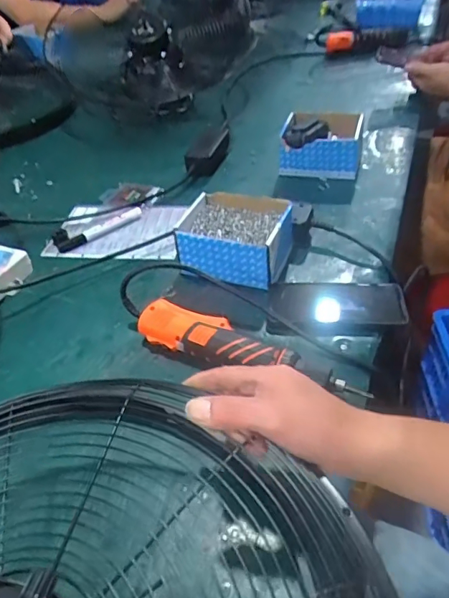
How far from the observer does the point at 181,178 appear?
0.94 meters

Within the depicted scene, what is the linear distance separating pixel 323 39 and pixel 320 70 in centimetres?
19.5

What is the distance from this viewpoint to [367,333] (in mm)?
550

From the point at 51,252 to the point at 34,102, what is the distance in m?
0.64

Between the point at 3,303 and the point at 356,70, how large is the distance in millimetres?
811

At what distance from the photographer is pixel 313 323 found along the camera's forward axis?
55.3 centimetres

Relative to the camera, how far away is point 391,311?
0.55 meters

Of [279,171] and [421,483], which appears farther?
[279,171]

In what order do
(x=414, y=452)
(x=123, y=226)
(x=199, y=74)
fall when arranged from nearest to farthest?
(x=414, y=452), (x=123, y=226), (x=199, y=74)

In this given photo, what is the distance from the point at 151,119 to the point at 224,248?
0.58 m

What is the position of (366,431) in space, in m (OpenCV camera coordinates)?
(0.096, 0.090, 0.326)

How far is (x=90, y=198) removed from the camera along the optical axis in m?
0.87

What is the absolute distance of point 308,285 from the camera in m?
0.61

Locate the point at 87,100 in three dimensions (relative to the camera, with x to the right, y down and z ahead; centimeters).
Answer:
(-34.0, -49.5, 119.5)

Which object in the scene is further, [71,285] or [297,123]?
[297,123]

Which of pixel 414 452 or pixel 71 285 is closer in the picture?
pixel 414 452

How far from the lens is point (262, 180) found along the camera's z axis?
0.87 m

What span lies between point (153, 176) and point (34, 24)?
121.2cm

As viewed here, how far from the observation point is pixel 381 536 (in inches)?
21.98

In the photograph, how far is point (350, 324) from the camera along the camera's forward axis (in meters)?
0.55

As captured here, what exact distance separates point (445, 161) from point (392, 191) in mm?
441

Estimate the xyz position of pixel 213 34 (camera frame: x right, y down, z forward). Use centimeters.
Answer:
(-2.5, -58.7, 106.3)

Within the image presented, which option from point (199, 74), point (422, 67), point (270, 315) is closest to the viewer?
point (270, 315)
